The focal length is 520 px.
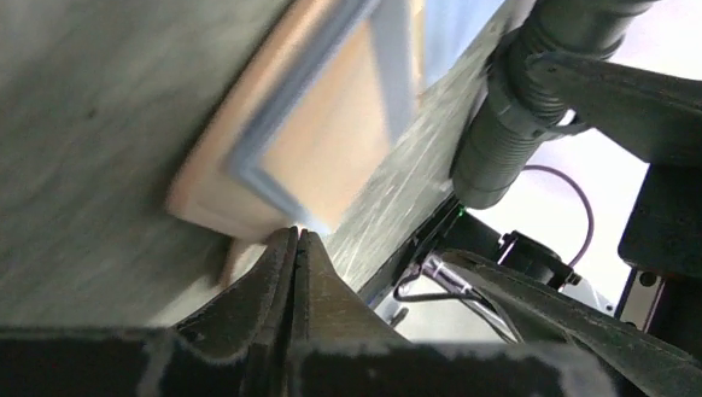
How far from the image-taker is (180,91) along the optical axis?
83 mm

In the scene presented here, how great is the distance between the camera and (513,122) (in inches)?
11.92

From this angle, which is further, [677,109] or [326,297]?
[677,109]

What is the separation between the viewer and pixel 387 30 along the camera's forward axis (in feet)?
0.40

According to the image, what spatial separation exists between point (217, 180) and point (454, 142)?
0.29m

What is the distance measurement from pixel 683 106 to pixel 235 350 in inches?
5.82

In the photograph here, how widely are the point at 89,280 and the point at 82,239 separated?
0.49 inches

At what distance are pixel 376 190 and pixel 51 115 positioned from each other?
0.20 metres

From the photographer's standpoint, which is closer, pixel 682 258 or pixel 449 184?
pixel 682 258

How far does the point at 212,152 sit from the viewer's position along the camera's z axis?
0.10 metres

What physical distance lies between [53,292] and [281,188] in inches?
2.19

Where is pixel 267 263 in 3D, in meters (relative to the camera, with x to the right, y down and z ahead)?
(-0.018, 0.014, 0.111)

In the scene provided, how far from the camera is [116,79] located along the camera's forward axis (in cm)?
7.0

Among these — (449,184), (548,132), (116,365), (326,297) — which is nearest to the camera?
(116,365)

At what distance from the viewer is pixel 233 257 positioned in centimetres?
13.7

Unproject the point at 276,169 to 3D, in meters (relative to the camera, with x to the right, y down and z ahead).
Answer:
(-0.017, -0.007, 0.118)

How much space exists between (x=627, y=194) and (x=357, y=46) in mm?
764

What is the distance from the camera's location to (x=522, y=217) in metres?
0.87

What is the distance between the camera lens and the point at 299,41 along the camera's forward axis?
98 millimetres

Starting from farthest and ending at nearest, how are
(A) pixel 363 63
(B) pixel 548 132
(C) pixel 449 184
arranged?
(C) pixel 449 184
(B) pixel 548 132
(A) pixel 363 63

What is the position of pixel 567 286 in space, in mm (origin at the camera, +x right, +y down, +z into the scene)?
(210, 85, 522)

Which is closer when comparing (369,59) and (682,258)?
(369,59)

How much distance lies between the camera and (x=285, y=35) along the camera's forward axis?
95 millimetres
